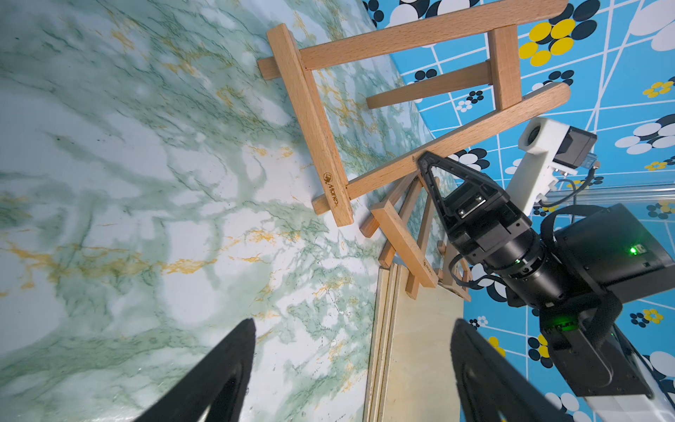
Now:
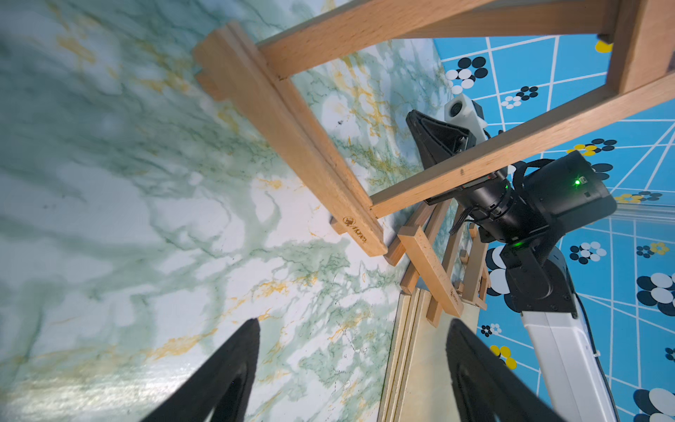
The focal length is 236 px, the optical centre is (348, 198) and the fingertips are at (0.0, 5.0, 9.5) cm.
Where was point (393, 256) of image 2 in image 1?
[367, 228]
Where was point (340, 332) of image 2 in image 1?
[323, 290]
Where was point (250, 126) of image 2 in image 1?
[241, 105]
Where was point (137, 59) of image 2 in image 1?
[161, 49]
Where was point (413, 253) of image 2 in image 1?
[390, 233]
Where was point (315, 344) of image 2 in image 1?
[301, 295]
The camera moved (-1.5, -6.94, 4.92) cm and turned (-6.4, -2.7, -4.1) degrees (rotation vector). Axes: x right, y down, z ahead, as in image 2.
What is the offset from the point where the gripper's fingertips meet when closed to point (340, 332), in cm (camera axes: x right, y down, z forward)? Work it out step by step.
Same point in image 1: (323, 290)
Lens distortion: small
Without the rotation = (323, 290) rotated by (6.4, 2.7, 4.1) degrees = (330, 259)
Shift in y = 259 - 332 = -73 px
Pixels from centre = 259 - 198 = 61 px
Depth = (focal length * move down - pixels from centre * move ahead) / shift = (236 * (-6.94) - 61 * 4.92) / (-73) = (-1637.84 - 300.12) / (-73) = -1937.96 / (-73) = 26.5 cm
Right of the camera: about -1.0 cm
Down from the camera: about 14.0 cm
From the fingertips = (right, down, depth) - fingertips = (-1.0, 14.0, 26.5) - (0.0, 5.0, 9.5) = (-1.0, 9.0, 17.0) cm
Is that point where the fingertips would close? no
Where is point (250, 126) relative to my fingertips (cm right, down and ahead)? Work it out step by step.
Same point in image 1: (241, 105)
Lens distortion: small
Without the rotation = (241, 105) rotated by (6.4, 2.7, 4.1) degrees = (257, 68)
Shift in y = 68 - 126 = -58 px
Pixels from centre = 68 - 198 = -130 px
Depth = (focal length * move down - pixels from centre * move ahead) / shift = (236 * (-6.94) - (-130) * 4.92) / (-58) = (-1637.84 - (-639.6)) / (-58) = -998.24 / (-58) = 17.2 cm
Right of the camera: about -7.2 cm
Down from the camera: about -4.9 cm
From the fingertips = (right, down, depth) - fingertips = (-7.2, -4.9, 17.2) - (0.0, 5.0, 9.5) = (-7.2, -9.9, 7.7) cm
Is that point where the fingertips would close? no
